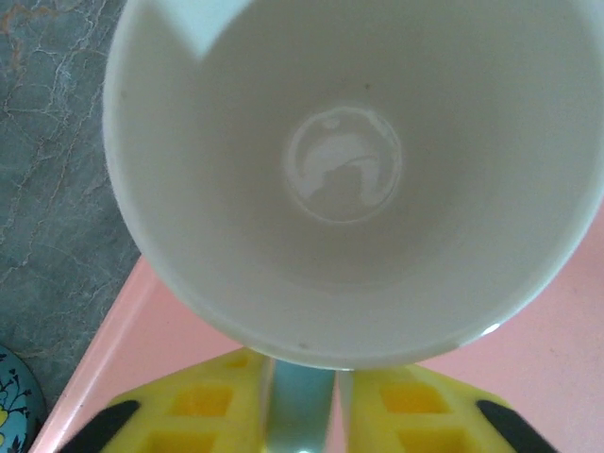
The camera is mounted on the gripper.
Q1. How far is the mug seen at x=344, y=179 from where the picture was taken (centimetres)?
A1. 13.4 centimetres

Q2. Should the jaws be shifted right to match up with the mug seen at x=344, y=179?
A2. yes

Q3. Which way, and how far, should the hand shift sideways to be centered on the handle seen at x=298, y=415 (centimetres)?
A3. 0.2 centimetres left

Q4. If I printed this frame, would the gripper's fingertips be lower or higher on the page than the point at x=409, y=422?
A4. higher

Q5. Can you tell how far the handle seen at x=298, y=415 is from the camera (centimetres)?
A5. 8.1 centimetres

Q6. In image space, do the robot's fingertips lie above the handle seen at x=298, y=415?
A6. yes

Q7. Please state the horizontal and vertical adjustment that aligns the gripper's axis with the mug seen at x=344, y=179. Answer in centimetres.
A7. 1.4 centimetres right and 2.8 centimetres up

